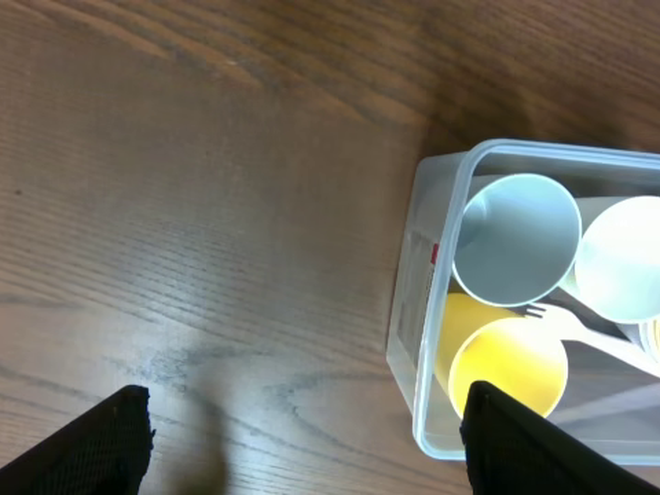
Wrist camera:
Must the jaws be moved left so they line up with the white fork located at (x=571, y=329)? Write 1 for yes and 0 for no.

0

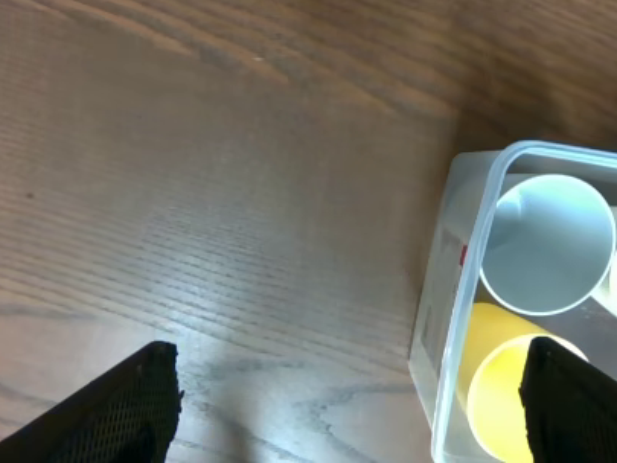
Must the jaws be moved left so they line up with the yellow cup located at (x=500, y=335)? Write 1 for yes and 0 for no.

0

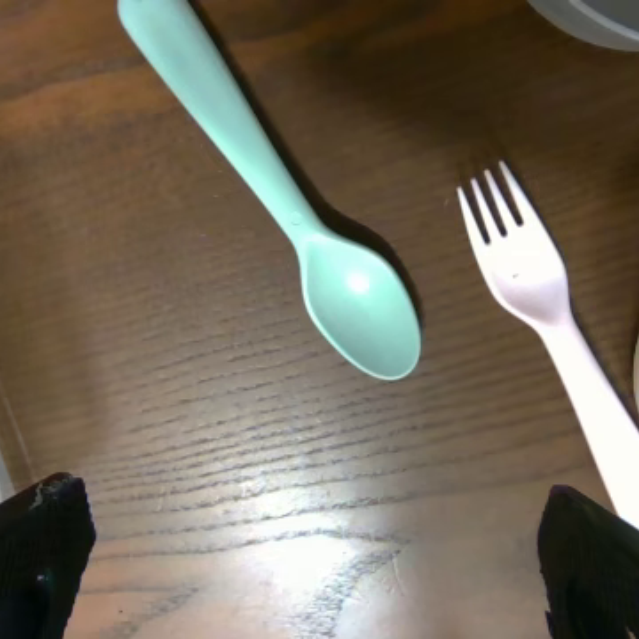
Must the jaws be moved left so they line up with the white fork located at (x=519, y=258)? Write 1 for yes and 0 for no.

0

